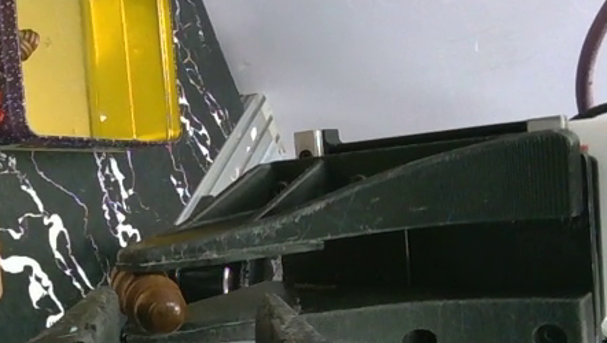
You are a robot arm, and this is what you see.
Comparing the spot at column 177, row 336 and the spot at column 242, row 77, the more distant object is the spot at column 242, row 77.
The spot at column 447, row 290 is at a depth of 0.181 m.
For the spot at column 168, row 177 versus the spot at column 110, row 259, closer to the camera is the spot at column 110, row 259.
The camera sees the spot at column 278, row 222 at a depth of 0.164 m.
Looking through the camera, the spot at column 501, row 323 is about 0.170 m away.
